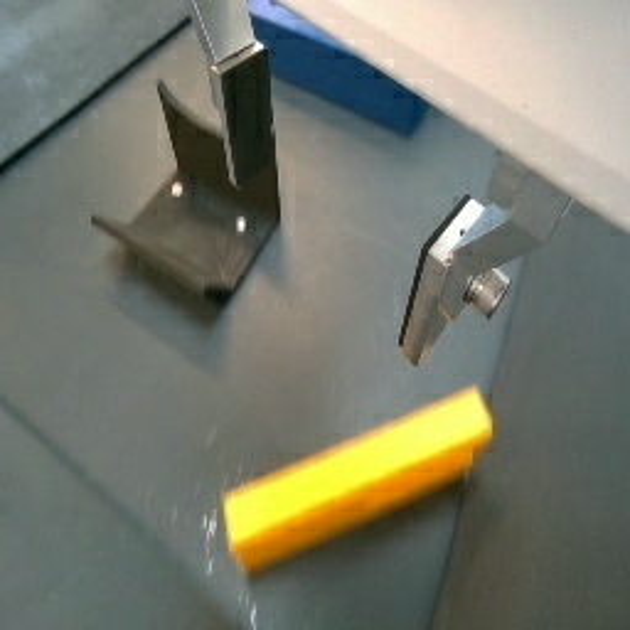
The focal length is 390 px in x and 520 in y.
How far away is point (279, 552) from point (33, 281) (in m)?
0.282

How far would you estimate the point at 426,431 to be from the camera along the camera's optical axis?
213mm

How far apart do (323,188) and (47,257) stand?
0.262 m

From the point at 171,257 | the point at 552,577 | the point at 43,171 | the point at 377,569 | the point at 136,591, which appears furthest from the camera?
the point at 43,171

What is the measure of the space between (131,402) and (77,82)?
0.331m

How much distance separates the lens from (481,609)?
19.5 centimetres

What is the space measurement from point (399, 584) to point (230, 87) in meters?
0.219

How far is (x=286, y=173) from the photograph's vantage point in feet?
1.293

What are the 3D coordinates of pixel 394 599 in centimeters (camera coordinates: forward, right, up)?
(22.3, 5.1, -12.5)

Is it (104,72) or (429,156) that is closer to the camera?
(429,156)

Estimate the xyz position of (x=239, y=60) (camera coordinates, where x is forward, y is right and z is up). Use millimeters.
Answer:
(148, -26, 74)

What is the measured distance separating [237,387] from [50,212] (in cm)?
24.8

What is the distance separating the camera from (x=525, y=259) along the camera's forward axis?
0.327 meters

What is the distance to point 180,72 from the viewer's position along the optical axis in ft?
1.594

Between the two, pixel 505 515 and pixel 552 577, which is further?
pixel 505 515

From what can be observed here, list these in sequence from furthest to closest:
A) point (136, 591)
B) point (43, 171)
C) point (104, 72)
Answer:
1. point (104, 72)
2. point (43, 171)
3. point (136, 591)

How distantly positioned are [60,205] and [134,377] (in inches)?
7.31

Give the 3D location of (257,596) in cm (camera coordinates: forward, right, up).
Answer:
(22.5, -3.0, -12.5)

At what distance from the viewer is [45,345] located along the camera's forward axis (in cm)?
30.5

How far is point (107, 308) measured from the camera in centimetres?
32.1

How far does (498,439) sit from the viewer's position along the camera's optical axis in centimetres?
24.5

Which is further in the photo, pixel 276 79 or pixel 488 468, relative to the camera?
pixel 276 79

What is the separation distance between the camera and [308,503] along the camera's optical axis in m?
0.197
